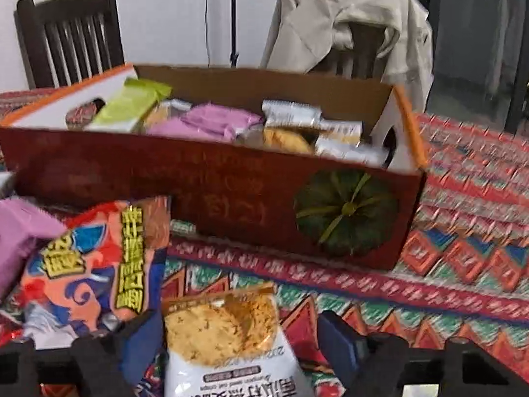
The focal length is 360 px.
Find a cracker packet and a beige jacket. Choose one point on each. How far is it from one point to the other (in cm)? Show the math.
Cracker packet: pixel (232, 362), depth ≈ 14.8 cm
Beige jacket: pixel (311, 18), depth ≈ 99.3 cm
Offset across the image ≈ 76.5 cm
Depth offset = 99.3 − 14.8 = 84.5 cm
Straight-line distance = √(offset across the image² + depth offset²) = √(76.5² + 84.5²) = 114.0 cm
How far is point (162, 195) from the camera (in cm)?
23.1
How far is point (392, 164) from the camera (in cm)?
24.7
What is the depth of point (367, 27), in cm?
96.0
